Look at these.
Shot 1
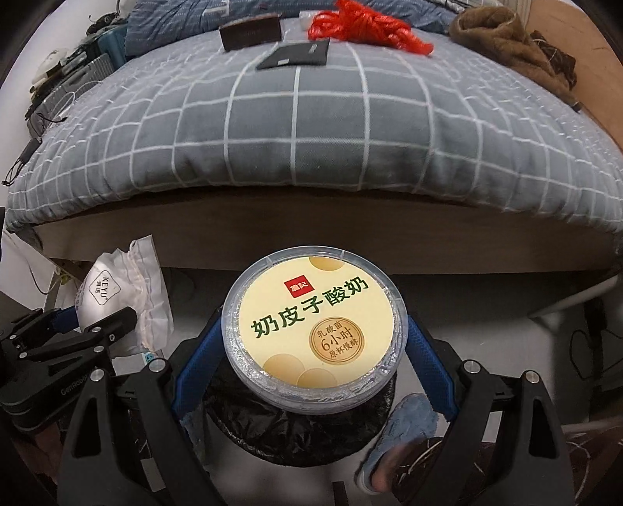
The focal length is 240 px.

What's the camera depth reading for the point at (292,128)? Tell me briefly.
Estimated at 14.8 cm.
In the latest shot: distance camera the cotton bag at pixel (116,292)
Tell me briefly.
Estimated at 13.3 cm.
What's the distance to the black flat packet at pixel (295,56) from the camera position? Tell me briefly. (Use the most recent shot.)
Maybe 16.0 cm.
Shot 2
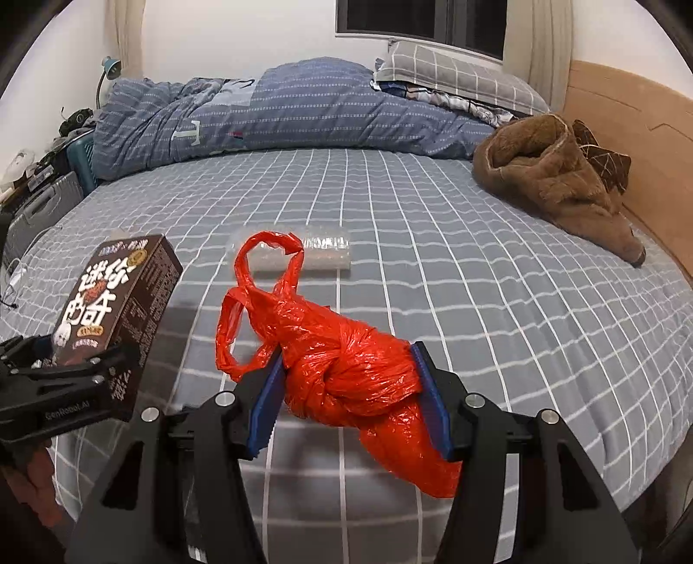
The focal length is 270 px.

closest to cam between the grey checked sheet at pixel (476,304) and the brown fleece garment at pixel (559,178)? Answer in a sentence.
Pretty sure it's the grey checked sheet.
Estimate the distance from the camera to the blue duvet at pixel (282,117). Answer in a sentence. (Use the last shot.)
I'd estimate 65.6 cm.
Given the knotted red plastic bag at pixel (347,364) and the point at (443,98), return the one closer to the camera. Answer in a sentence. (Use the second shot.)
The closer one is the knotted red plastic bag at pixel (347,364).
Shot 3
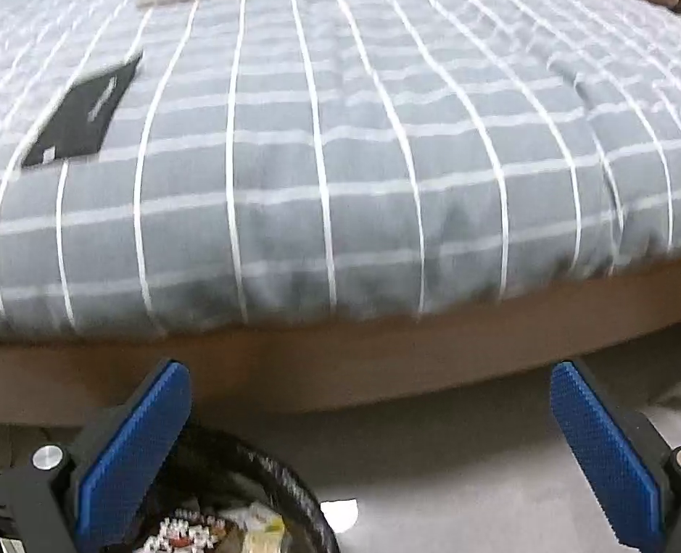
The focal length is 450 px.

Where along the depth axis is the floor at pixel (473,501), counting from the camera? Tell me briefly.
Depth: 57.5 cm.
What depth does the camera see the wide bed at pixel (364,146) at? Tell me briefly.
23.6 cm from the camera.
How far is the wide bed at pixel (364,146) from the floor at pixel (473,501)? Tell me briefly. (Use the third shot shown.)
About 55.7 cm, straight-line.
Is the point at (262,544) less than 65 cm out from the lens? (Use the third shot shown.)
yes
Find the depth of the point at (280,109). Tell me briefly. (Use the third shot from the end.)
Roughly 14.5 cm from the viewpoint.
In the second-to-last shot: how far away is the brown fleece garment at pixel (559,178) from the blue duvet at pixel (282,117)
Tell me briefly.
Roughly 73.8 cm in a straight line.
